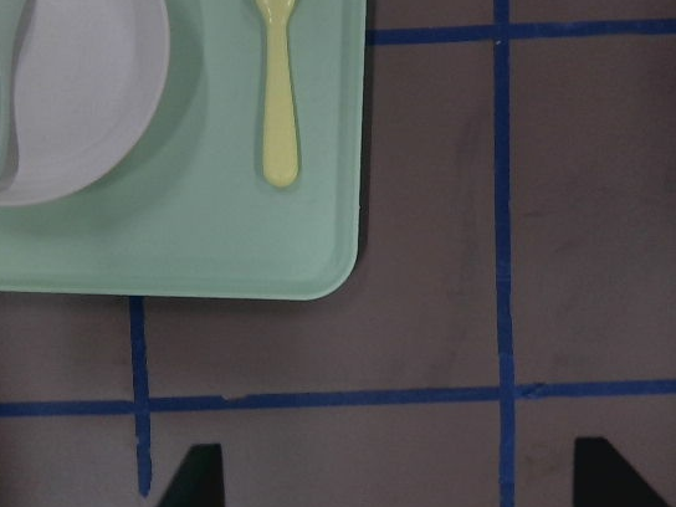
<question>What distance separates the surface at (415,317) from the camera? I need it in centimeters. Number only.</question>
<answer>38.2</answer>
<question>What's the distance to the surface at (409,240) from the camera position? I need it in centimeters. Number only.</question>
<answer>37.9</answer>
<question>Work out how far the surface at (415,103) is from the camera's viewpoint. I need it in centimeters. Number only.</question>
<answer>37.4</answer>
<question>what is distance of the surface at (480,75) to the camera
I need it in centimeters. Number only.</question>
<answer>37.1</answer>
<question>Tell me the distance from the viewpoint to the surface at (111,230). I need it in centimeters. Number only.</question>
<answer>38.3</answer>
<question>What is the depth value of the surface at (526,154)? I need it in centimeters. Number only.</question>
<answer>37.3</answer>
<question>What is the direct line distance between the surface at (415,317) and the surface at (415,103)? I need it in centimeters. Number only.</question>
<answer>14.0</answer>
